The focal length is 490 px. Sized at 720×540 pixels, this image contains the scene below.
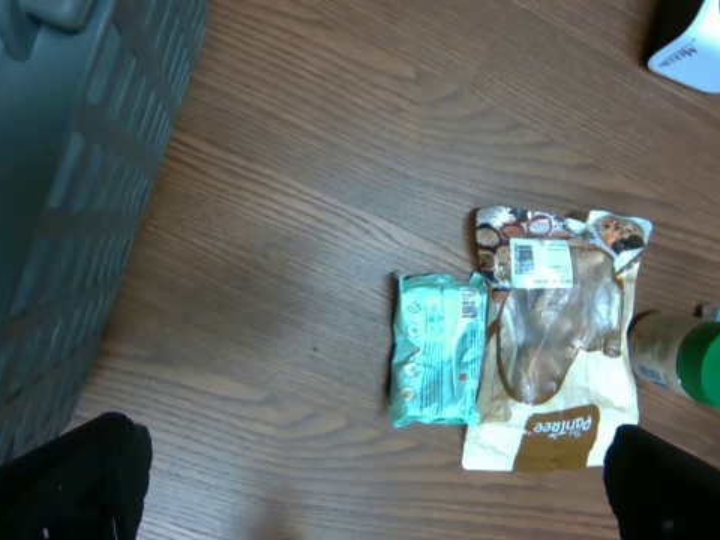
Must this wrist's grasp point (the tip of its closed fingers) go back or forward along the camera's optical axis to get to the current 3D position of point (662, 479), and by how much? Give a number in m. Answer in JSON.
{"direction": "back", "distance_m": 0.018}

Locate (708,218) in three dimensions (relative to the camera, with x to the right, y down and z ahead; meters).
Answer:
(0.329, -0.049, 0.446)

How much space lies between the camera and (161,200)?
363 mm

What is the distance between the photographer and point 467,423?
0.39 meters

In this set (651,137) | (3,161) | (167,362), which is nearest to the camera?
(3,161)

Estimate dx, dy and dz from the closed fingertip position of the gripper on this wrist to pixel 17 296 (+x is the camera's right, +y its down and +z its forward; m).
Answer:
(-0.105, -0.026, 0.053)

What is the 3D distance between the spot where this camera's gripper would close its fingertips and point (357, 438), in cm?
32.2

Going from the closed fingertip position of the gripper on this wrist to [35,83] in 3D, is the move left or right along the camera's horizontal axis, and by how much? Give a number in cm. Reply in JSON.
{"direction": "left", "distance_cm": 9.0}

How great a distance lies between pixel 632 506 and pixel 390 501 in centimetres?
35.7

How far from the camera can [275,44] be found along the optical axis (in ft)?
1.22

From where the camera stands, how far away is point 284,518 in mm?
394

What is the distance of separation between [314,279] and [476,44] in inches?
9.24

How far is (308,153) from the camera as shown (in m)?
0.38

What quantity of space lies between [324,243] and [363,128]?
96 mm

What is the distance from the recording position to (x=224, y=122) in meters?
0.37

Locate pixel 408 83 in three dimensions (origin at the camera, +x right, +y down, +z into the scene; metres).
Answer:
(0.039, -0.150, 0.390)

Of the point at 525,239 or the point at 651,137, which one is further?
the point at 651,137

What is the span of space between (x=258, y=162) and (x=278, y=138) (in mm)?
24

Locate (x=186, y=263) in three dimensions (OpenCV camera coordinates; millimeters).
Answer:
(-129, -5, 369)

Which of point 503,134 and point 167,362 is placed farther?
point 503,134

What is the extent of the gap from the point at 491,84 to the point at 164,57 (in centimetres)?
26.9

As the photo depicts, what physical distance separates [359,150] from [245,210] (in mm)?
100

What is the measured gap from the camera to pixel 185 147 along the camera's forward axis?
1.195 feet

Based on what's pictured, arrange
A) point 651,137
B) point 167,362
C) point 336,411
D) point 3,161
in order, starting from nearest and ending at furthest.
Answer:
point 3,161 → point 167,362 → point 336,411 → point 651,137

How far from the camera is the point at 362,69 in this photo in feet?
1.26

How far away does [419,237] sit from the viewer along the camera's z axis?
1.308ft

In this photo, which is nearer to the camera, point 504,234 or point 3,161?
point 3,161
